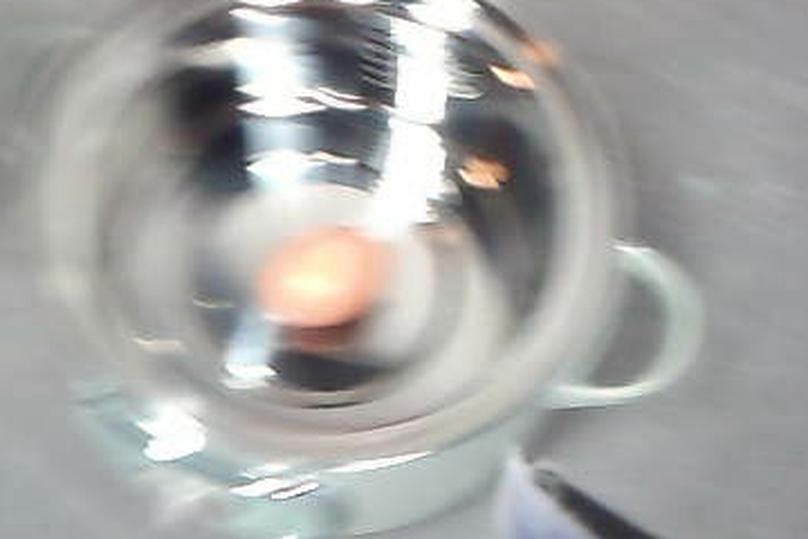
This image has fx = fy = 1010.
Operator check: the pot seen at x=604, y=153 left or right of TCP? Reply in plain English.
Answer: The answer is right.
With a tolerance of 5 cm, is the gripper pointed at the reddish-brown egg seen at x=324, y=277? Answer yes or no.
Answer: no
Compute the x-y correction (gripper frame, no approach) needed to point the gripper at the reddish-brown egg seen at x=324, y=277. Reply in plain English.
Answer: It's 2.8 cm to the right and 8.8 cm down in the gripper's frame.
